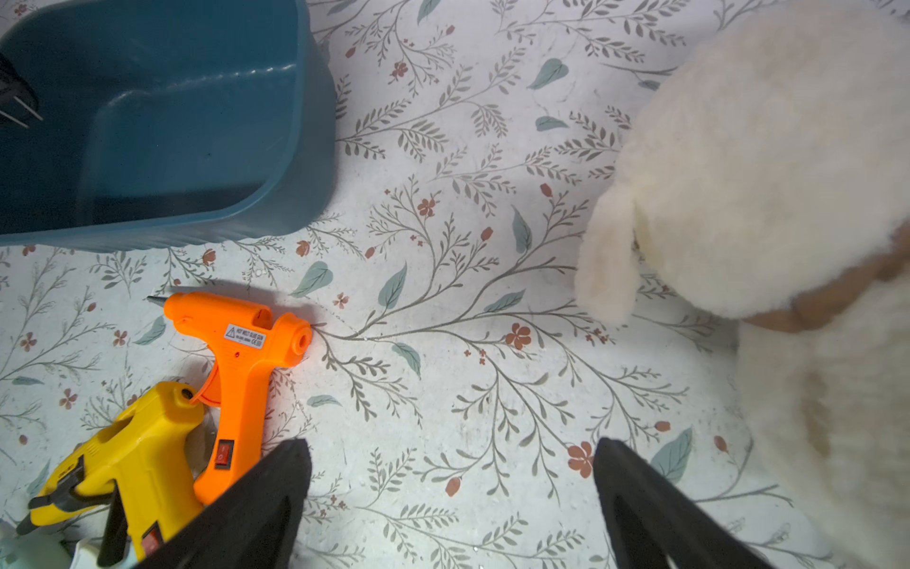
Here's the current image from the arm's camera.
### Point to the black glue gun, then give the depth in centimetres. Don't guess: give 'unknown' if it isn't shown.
unknown

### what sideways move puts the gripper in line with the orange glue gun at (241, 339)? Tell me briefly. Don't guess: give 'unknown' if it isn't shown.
From here, 13.9 centimetres to the left.

